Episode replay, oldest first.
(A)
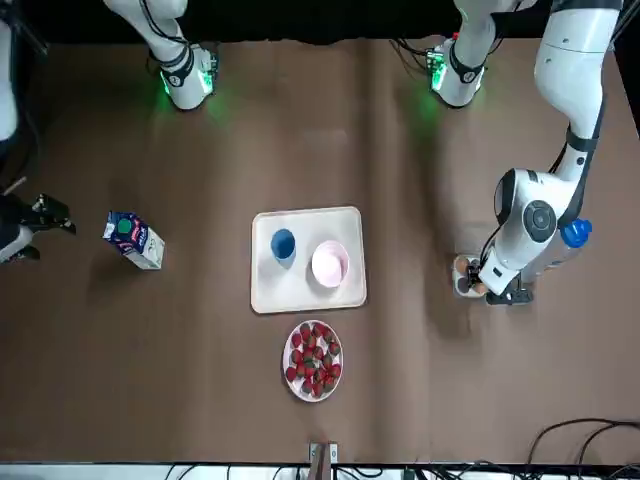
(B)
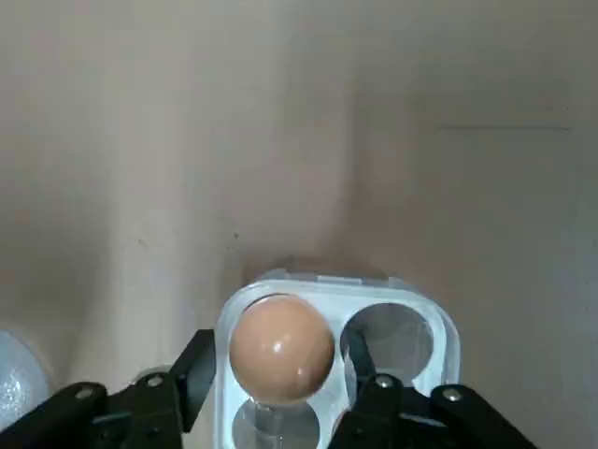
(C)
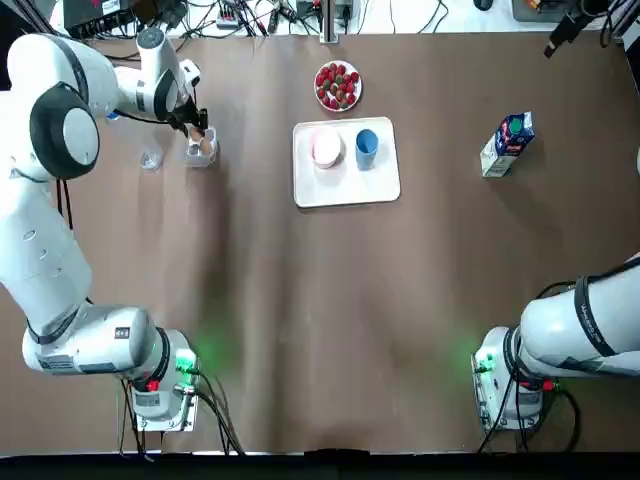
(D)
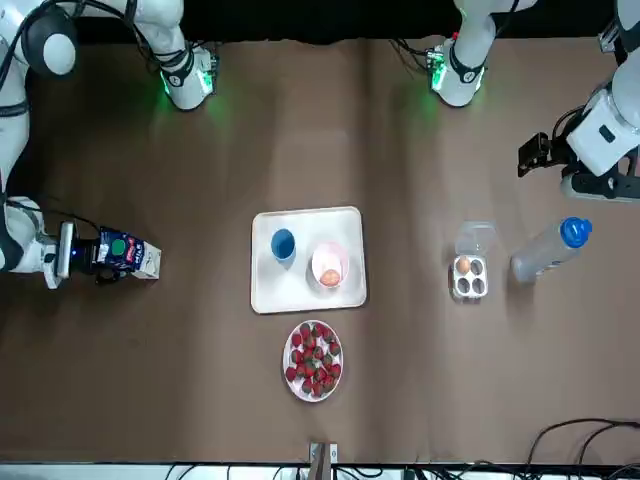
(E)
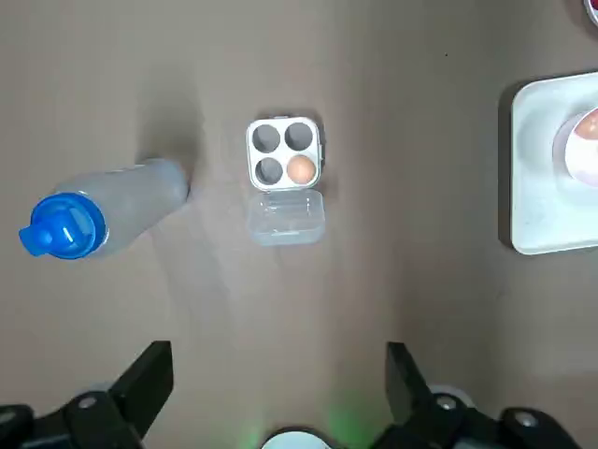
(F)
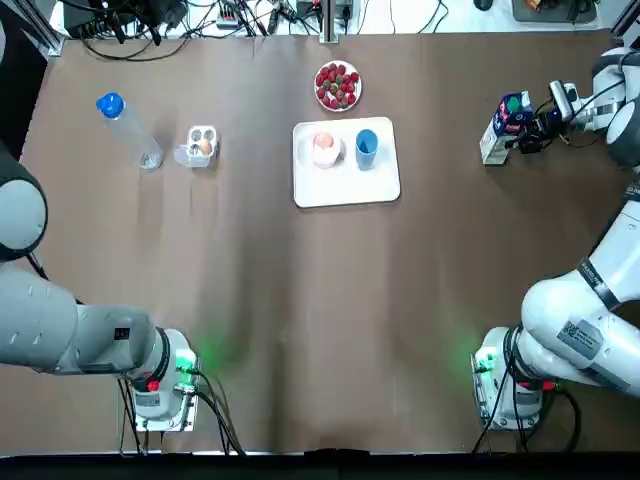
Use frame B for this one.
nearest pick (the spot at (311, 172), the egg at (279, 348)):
egg at (279, 348)
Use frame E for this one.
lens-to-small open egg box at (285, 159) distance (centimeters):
52.3
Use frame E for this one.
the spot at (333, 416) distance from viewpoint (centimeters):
68.1
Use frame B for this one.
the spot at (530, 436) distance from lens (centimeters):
18.7
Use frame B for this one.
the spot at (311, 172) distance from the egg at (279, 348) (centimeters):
8.6
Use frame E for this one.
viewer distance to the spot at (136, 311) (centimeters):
62.2
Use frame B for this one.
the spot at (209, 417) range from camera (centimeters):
19.9
